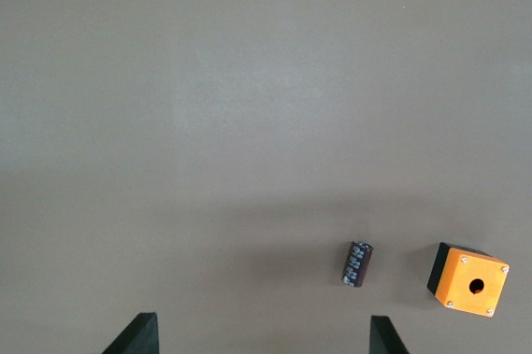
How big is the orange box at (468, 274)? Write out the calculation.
Physical size ≈ 8.4 cm
Edge pixels: (458, 309), (476, 251)
Size in pixels = sqrt((476 - 458)^2 + (309 - 251)^2) = 61 px
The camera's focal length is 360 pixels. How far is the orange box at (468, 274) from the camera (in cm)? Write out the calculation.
Depth = focal length * physical size / size in pixels = 360 * 8.4 / 61 = 49.6 cm
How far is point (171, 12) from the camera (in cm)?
48.5
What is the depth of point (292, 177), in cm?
52.1
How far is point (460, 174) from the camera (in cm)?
52.5
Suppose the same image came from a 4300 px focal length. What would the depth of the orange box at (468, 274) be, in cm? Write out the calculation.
Depth = focal length * physical size / size in pixels = 4300 * 8.4 / 61 = 592.1 cm
